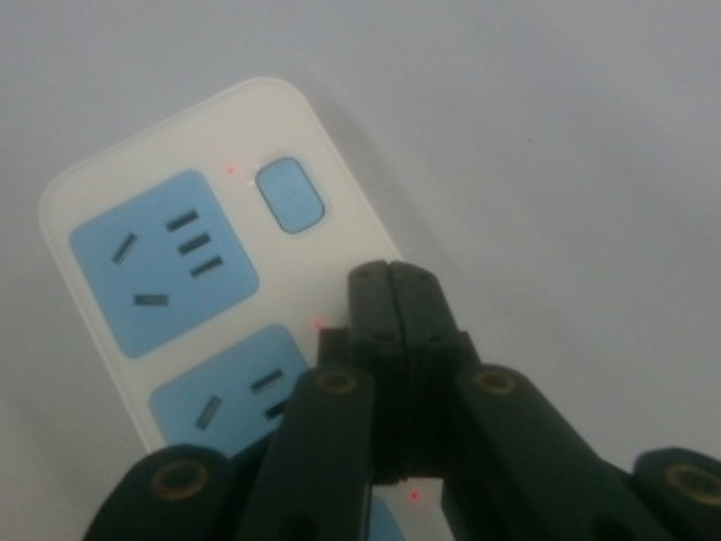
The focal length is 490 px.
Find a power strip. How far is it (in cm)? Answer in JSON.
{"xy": [161, 260], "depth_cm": 11.3}
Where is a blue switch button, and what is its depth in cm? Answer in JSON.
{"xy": [291, 194], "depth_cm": 11.7}
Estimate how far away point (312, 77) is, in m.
0.15
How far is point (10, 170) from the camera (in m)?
0.14
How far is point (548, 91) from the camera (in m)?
0.15
